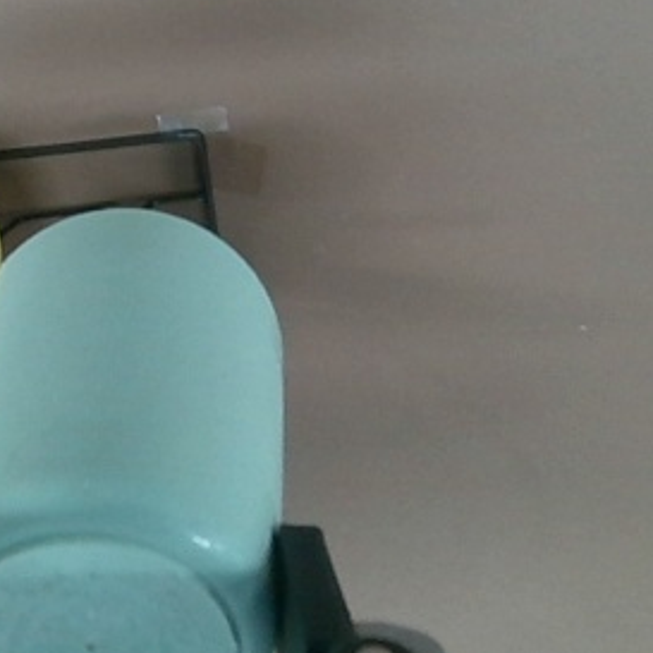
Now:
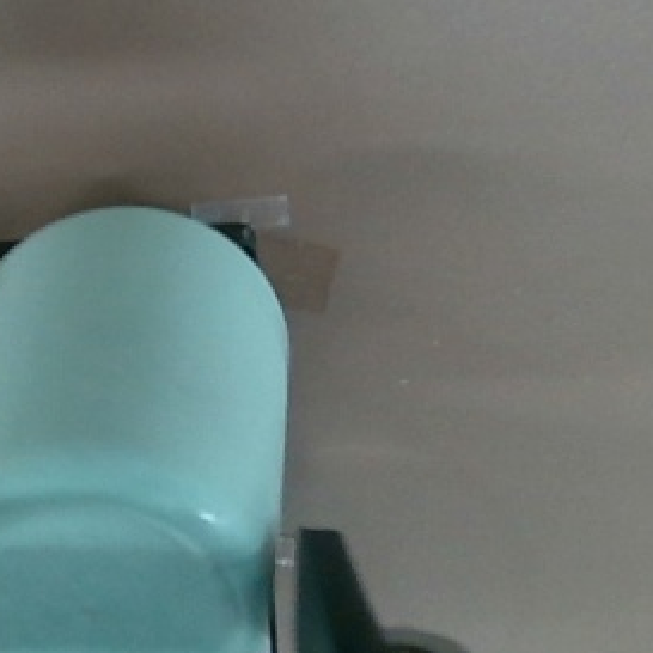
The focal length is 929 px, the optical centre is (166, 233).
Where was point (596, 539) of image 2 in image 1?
[483, 373]
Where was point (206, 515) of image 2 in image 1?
moved
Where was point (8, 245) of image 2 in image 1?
[31, 149]
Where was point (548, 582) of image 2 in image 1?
[449, 409]
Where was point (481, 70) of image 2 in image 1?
[359, 10]
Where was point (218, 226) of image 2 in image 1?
[178, 131]
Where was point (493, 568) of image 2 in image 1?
[405, 397]
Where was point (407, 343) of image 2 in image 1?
[323, 217]
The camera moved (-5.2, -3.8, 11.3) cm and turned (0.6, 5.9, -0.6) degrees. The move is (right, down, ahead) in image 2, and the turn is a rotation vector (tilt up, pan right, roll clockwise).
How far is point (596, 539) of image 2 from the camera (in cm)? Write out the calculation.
Match in image 1: (483, 373)
Lens distortion: small
Without the rotation = (483, 373) rotated by (-0.6, -5.9, 0.6) degrees = (378, 382)
Disparity in x = 378 - 596 = -218 px
Pixels from centre = 378 - 166 = 212 px
Depth = (focal length * move right - pixels from centre * move ahead) / disparity = (929 * (-5.2) - 212 * 11.3) / (-218) = (-4830.8 - 2395.6) / (-218) = -7226.4 / (-218) = 33.1 cm
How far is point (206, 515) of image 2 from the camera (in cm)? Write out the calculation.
Match in image 1: it moved, so can't triangulate
Estimated depth ≈ 13.5 cm
